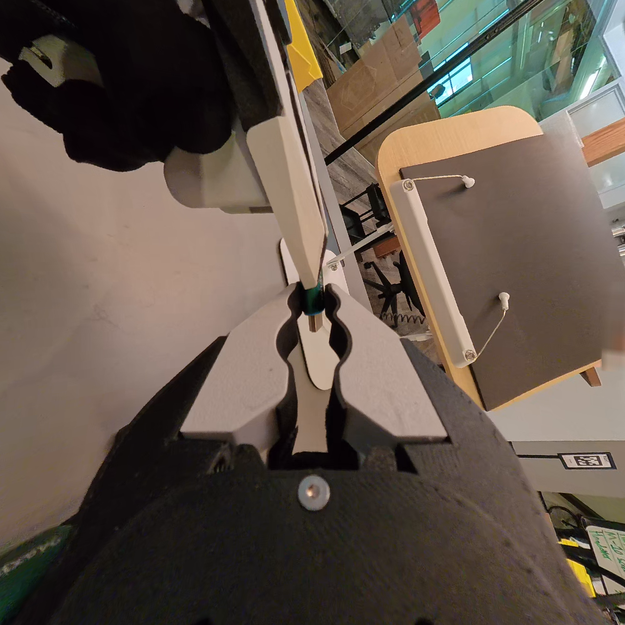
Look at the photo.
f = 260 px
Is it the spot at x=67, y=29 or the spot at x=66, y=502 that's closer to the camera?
The spot at x=67, y=29 is closest.
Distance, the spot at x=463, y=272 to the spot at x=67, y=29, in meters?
Best guess: 0.333m.
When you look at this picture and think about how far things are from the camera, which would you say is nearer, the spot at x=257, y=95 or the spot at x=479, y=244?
The spot at x=257, y=95 sits closer.
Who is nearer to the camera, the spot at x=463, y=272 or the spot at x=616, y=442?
The spot at x=463, y=272 is closer to the camera.
